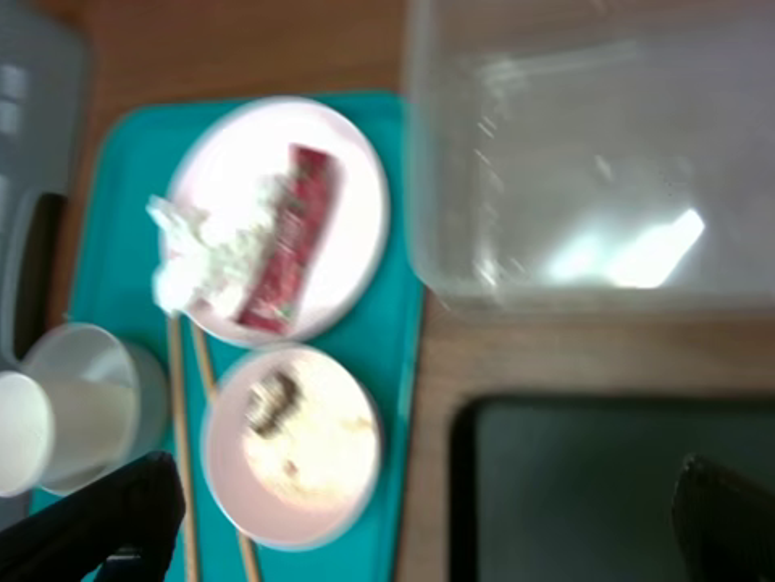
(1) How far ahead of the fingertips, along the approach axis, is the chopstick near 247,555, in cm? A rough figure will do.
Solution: 18 centimetres
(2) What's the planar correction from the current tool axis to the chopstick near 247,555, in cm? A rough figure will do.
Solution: left 13 centimetres; down 25 centimetres
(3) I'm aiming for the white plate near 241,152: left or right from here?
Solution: left
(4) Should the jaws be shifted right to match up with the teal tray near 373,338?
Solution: nope
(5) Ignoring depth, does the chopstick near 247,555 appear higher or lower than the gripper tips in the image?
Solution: lower
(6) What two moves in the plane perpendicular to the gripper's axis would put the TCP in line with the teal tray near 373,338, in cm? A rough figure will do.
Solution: left 4 centimetres; down 11 centimetres
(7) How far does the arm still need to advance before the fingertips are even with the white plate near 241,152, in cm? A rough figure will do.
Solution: 35 centimetres
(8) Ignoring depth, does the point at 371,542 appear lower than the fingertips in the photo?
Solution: yep
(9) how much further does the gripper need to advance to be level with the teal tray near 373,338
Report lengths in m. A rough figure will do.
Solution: 0.25 metres
